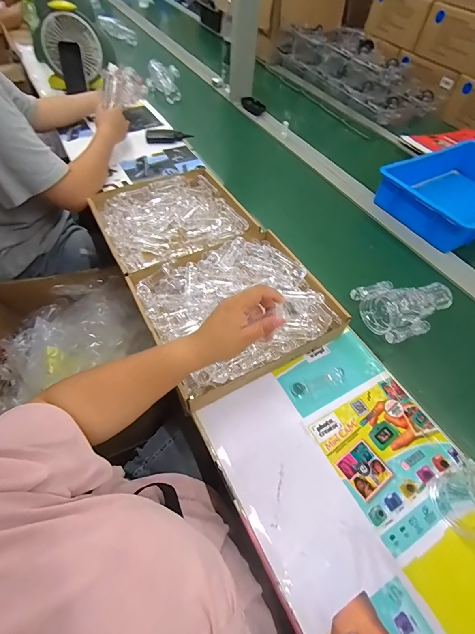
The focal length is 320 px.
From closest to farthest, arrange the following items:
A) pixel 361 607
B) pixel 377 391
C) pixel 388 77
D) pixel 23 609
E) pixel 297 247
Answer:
1. pixel 23 609
2. pixel 361 607
3. pixel 377 391
4. pixel 297 247
5. pixel 388 77

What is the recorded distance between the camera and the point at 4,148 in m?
0.65

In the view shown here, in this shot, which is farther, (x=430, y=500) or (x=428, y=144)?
(x=428, y=144)

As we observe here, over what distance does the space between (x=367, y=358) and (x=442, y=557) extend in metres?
0.29

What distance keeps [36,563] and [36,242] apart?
2.794ft

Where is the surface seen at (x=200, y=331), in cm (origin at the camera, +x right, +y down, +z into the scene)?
(-4.6, 1.8, 39.4)

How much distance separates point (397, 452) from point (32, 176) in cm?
88.1

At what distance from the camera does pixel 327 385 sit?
1.756 ft

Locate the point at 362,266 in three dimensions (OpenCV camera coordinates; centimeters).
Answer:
(37.3, -14.9, 94.7)

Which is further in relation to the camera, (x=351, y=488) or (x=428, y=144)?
(x=428, y=144)

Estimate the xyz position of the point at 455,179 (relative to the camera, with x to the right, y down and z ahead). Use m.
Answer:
(0.702, -0.441, 1.022)

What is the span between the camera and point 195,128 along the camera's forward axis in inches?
52.14

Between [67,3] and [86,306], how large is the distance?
102.1 centimetres

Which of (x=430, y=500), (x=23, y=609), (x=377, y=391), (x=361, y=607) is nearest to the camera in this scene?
(x=23, y=609)

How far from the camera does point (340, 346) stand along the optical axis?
0.58m

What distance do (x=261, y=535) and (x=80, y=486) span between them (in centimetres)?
24.5

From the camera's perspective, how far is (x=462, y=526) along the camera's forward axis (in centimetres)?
43.8

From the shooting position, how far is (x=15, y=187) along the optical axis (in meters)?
0.69

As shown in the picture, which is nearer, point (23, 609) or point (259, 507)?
point (23, 609)

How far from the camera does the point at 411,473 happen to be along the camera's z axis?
18.42 inches

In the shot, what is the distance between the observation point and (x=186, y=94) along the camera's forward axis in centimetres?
128.0

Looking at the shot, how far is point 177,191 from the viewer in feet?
2.51

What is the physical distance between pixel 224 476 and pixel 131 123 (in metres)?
1.13
